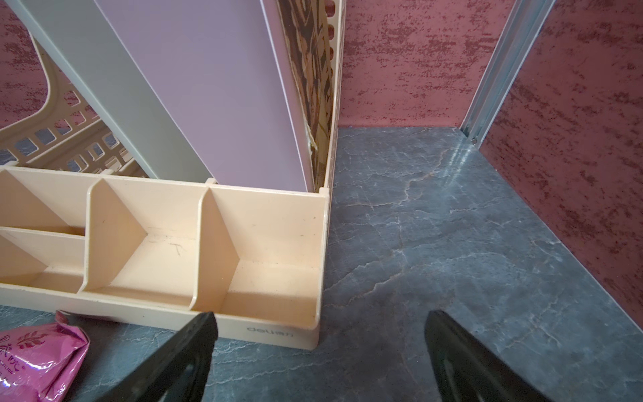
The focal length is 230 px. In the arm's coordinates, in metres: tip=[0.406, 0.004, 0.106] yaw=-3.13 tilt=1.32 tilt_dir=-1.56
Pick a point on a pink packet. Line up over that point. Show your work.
Pink packet: pixel (50, 339)
Spot straight below the gripper: (321, 387)
Error right in the image ≈ -0.178 m
Error up in the image ≈ 0.015 m
Image right, in the arm's axes = (cos(yaw), sin(yaw)) = (cos(-3.13), sin(-3.13)) = (-1.000, -0.012)
Image up, in the arm's axes = (-sin(yaw), cos(yaw)) = (0.012, -1.000)
Move = error right * image right + error up * image up = -0.178 * (-1.000, -0.012) + 0.015 * (0.012, -1.000) = (0.178, -0.013) m
Target = tip + move = (0.406, 0.004) + (0.178, -0.013) = (0.584, -0.009) m
Distance to move = sqrt(0.178^2 + (-0.013)^2) = 0.178 m
Already lined up (within 0.02 m)? 0.178 >= 0.02, so no
